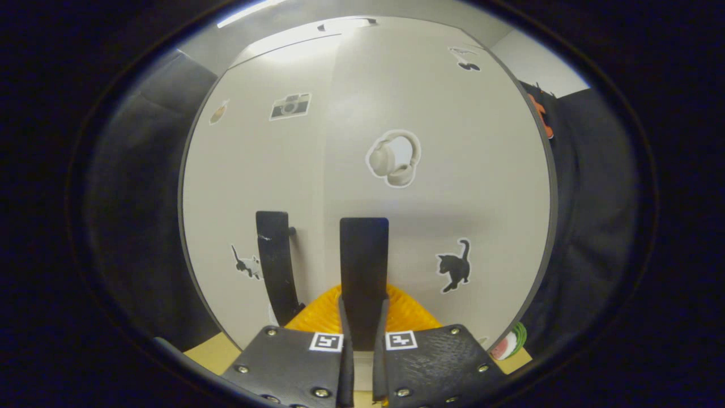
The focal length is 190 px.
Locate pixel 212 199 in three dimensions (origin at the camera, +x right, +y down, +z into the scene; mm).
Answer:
(-192, -13, 172)

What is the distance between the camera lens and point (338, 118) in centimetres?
15.2

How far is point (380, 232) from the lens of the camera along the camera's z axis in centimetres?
10.9

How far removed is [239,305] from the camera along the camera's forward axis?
0.575ft

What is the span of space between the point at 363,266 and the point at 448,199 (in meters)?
0.094

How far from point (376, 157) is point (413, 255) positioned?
10.1cm

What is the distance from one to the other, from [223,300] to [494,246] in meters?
0.359

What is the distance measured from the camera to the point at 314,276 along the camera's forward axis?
0.520 ft

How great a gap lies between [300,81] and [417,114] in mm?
144

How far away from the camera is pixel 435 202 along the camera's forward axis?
144 millimetres

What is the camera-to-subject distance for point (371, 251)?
0.110 metres

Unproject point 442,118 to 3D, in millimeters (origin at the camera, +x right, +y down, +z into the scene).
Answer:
(74, -96, 140)

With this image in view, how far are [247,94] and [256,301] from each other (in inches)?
12.28

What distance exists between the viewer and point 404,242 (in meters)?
0.148

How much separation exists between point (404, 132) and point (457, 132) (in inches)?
2.02

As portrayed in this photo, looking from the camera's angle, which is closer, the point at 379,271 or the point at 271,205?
the point at 379,271

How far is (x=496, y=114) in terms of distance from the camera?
0.429 ft

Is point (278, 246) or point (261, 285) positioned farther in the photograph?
point (261, 285)

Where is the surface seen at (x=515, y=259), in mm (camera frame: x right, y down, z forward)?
(157, 61, 133)

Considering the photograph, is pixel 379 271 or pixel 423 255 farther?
pixel 423 255

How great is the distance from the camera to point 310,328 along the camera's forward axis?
74 millimetres
